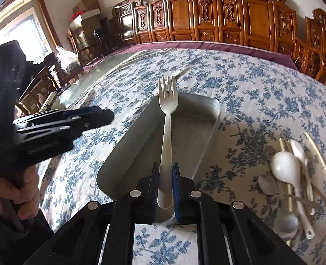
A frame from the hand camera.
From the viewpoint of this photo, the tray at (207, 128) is 9.7 inches away.
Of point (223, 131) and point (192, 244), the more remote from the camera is point (223, 131).
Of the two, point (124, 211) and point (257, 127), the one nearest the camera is point (124, 211).
